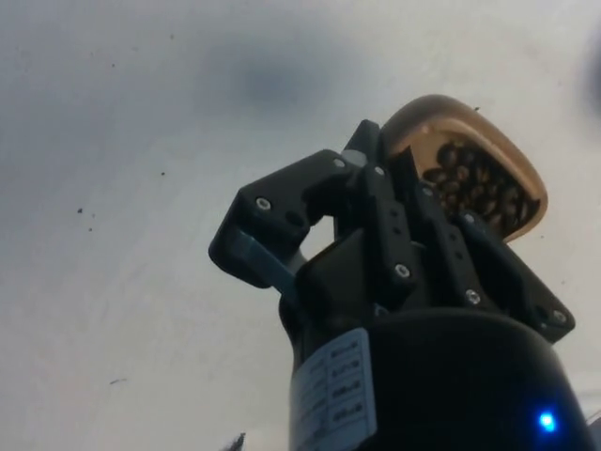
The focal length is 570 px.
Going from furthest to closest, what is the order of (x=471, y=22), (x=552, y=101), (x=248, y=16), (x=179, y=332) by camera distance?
(x=179, y=332) → (x=552, y=101) → (x=471, y=22) → (x=248, y=16)

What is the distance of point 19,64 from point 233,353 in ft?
0.963

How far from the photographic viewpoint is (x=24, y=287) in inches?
16.57

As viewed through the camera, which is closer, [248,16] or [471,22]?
[248,16]

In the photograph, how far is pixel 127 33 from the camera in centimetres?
31.9

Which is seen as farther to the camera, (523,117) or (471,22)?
(523,117)

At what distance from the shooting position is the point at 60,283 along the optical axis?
1.392 ft

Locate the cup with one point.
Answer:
(475, 174)

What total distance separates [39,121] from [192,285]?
0.167 metres

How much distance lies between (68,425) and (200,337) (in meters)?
0.161

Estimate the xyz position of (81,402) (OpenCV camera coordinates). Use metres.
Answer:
(-0.198, 0.149, 0.515)

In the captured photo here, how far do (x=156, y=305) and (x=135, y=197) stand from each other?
0.107m

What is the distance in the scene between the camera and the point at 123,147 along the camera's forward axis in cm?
36.3

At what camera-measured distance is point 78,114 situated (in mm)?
344

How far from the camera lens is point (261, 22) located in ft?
1.076

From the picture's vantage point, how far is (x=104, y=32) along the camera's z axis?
317 mm

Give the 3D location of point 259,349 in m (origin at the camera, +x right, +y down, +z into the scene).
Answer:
(-0.039, 0.102, 0.514)

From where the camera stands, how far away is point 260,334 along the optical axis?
502 millimetres
